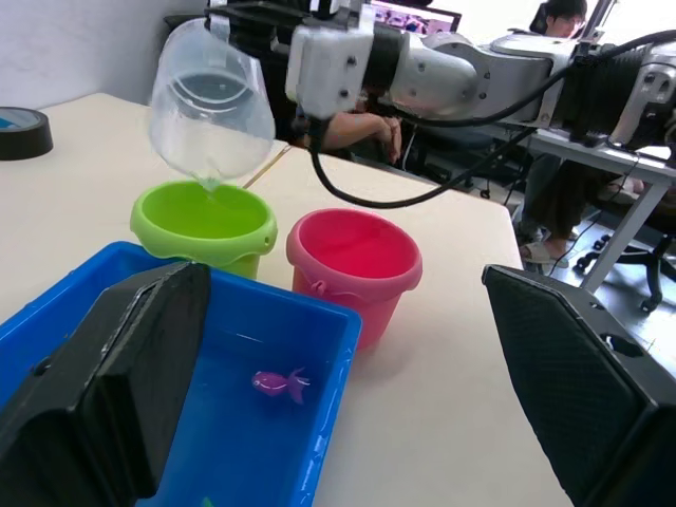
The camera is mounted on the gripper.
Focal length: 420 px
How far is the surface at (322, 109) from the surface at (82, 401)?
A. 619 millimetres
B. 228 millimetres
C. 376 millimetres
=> B
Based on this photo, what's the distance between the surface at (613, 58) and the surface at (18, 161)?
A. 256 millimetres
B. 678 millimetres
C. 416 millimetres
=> B
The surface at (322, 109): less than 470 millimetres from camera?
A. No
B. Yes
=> B
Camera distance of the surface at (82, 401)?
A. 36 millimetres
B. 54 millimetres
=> B
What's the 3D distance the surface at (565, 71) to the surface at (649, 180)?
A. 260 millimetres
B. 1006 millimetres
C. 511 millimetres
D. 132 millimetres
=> B
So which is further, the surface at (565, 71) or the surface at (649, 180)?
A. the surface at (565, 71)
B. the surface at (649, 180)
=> B
